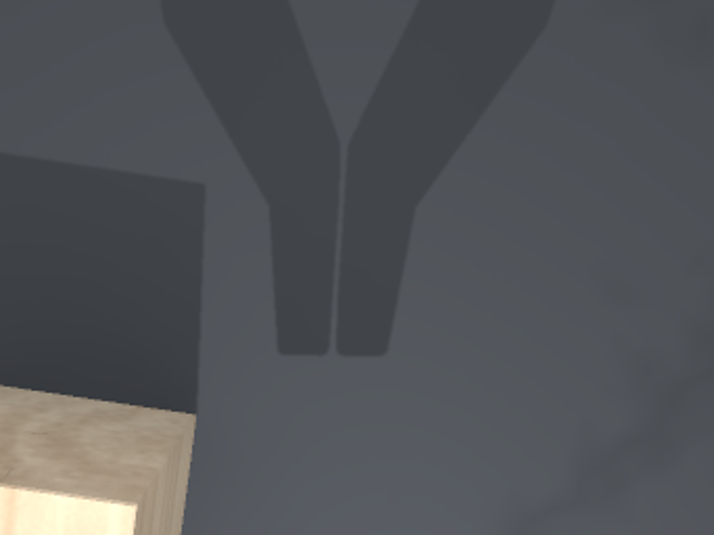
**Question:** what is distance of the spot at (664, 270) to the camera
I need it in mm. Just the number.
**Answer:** 144

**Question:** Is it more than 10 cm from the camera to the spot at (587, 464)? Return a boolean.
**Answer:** True

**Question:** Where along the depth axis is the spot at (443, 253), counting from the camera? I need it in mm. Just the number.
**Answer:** 144

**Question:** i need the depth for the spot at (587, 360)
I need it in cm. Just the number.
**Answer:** 14.6

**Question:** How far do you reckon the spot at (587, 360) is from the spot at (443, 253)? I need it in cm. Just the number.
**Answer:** 2.9

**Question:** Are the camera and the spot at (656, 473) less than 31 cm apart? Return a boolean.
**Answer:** True

